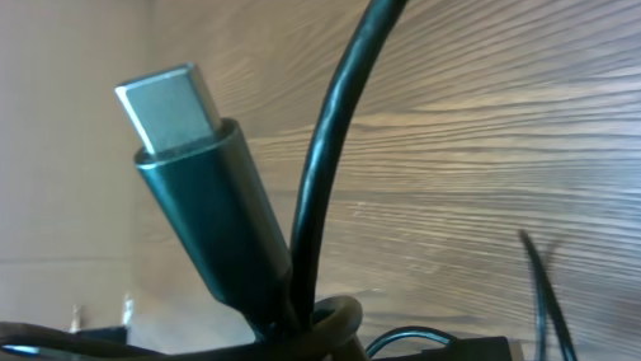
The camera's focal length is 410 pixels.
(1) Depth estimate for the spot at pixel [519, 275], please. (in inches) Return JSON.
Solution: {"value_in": 10.8}
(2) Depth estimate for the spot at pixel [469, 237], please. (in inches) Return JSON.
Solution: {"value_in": 12.0}
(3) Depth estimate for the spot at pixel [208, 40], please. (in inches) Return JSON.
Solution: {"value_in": 27.9}
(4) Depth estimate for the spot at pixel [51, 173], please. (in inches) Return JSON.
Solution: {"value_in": 32.9}
